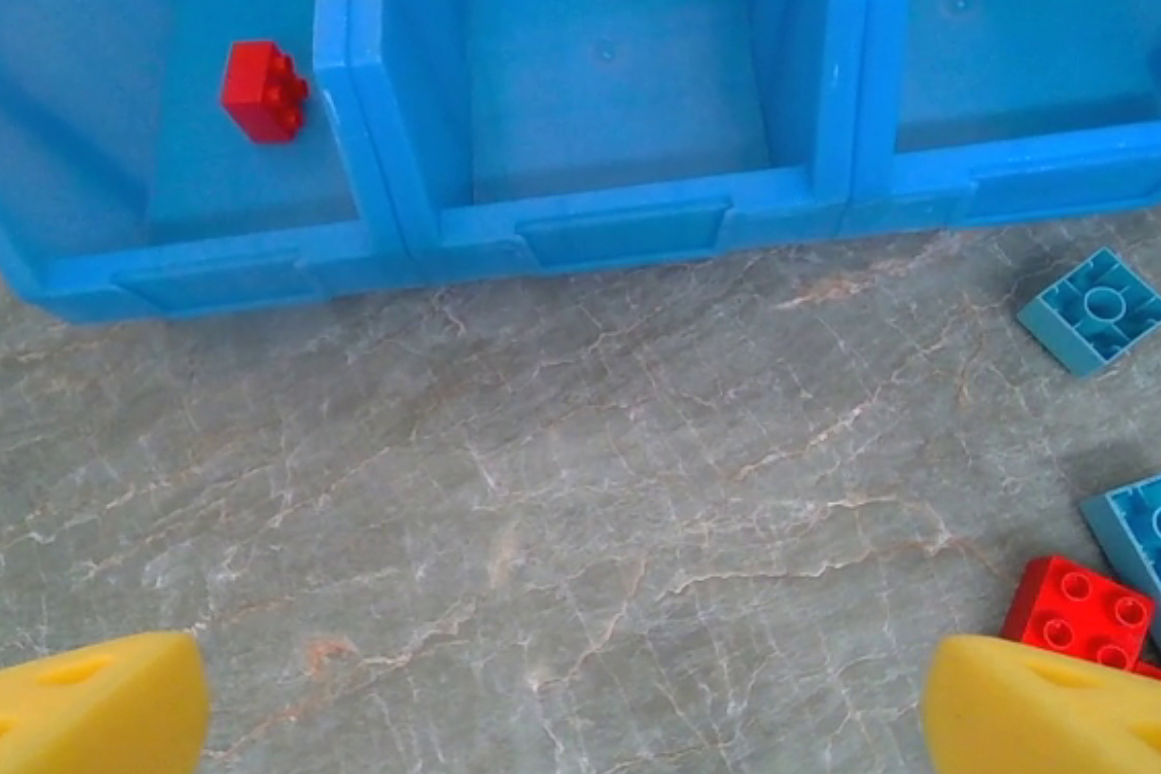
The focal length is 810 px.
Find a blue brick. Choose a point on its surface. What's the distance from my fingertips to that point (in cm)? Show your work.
Where the fingertips would meet: at (562, 672), depth ≈ 9.4 cm
Blue brick: at (1100, 309), depth ≈ 28.6 cm
Forward = object depth − fingertip depth = 28.6 − 9.4 = 19.2 cm
Right of the fingertips ≈ 19.4 cm
Down from the fingertips ≈ -5.7 cm
Distance = √(forward² + right² + down²) = √(19.2² + 19.4² + (-5.7)²) = 27.9 cm
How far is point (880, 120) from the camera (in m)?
0.25
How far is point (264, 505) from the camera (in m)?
0.32
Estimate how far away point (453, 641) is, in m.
0.30
